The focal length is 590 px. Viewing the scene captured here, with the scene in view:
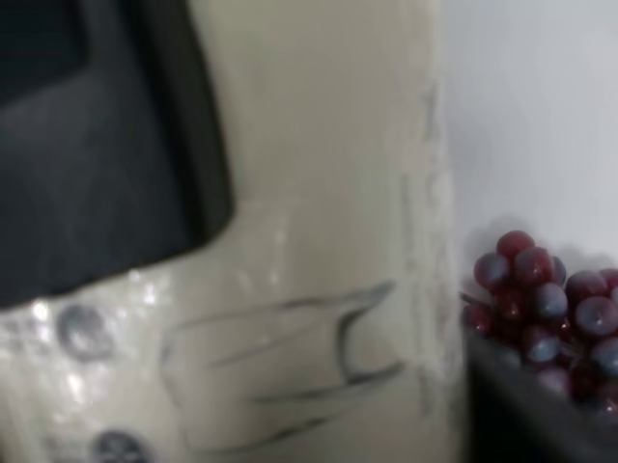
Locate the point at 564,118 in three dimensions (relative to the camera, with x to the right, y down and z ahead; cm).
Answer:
(14.2, -7.2, 34.1)

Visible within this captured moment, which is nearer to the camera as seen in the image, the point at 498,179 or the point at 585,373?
the point at 585,373

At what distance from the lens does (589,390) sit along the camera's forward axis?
27.3cm

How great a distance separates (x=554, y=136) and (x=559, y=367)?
0.444 ft

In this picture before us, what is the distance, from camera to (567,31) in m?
0.350

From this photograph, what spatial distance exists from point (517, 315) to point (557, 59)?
0.159 metres

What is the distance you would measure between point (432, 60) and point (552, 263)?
134mm

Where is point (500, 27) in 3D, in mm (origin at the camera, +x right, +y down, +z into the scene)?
(111, -129, 357)

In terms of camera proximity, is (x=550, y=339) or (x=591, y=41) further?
(x=591, y=41)

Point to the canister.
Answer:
(328, 241)

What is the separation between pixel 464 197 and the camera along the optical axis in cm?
34.0

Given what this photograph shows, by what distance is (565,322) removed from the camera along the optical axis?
0.282 m

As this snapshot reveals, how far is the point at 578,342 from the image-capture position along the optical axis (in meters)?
0.280

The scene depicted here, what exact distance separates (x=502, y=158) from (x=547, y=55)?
6.8 centimetres

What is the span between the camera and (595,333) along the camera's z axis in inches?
10.75

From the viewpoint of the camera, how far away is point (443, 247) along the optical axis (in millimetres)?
332

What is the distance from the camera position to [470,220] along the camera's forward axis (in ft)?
1.104
